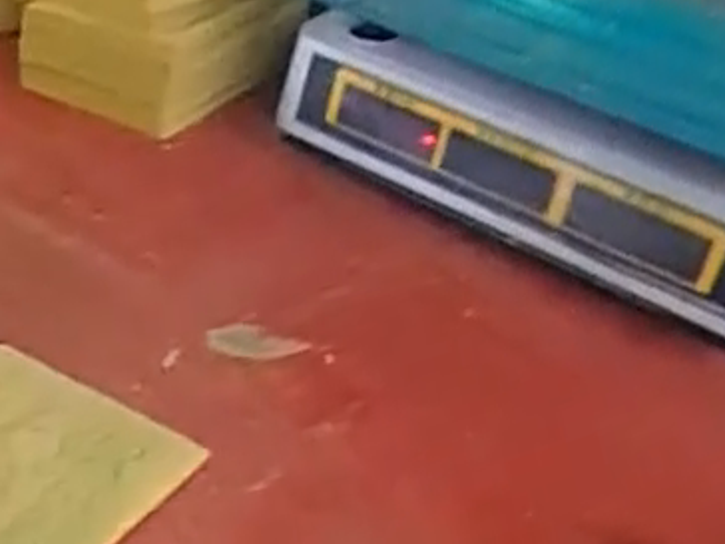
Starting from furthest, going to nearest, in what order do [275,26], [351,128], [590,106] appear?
[275,26], [351,128], [590,106]

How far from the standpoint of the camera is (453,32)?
0.707 m

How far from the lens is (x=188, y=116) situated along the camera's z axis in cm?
80.2

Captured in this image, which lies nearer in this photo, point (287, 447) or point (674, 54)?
point (287, 447)

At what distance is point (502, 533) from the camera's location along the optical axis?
1.725ft

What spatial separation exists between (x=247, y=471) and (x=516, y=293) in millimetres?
194

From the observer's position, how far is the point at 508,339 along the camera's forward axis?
63.5 centimetres

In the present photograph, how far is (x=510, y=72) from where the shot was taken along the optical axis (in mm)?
669

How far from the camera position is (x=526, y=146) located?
2.211ft

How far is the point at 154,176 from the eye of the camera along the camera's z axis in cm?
74.7

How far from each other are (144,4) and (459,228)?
9.10 inches

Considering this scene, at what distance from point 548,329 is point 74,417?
24.2cm

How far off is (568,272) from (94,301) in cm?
24.6

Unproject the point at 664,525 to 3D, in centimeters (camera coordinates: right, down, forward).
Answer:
(12.9, 10.8, 54.3)

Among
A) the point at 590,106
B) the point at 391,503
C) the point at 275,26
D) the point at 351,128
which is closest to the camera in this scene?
the point at 391,503

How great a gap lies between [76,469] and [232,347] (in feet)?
0.381

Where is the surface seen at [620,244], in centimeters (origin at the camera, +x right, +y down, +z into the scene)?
(13.2, -1.4, 65.8)

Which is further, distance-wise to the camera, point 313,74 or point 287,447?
point 313,74

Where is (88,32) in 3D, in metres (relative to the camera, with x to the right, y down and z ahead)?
(-0.167, -0.146, 0.763)

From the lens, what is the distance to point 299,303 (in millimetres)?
655

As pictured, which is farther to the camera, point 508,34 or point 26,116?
point 26,116

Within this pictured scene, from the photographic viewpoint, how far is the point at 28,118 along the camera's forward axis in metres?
0.785

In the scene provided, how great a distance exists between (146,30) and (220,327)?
21.5cm
